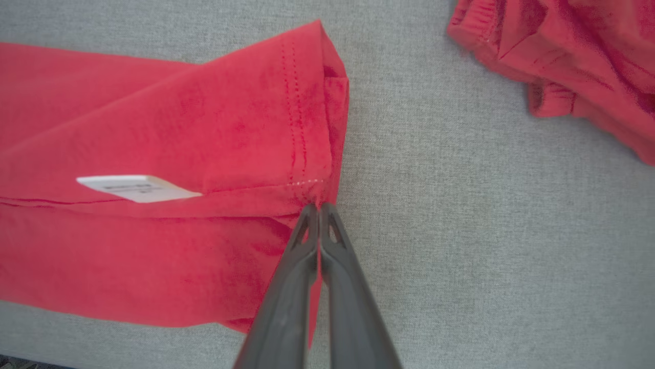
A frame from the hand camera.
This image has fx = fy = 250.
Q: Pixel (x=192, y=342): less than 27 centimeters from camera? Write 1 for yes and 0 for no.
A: 1
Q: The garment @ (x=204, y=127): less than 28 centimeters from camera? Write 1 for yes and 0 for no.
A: 1
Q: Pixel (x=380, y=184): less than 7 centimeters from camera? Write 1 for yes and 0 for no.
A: 0
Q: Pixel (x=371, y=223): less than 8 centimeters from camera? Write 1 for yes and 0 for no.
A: 0
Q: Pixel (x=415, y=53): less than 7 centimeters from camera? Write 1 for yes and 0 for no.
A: 0
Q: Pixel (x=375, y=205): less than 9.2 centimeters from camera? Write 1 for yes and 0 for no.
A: 0
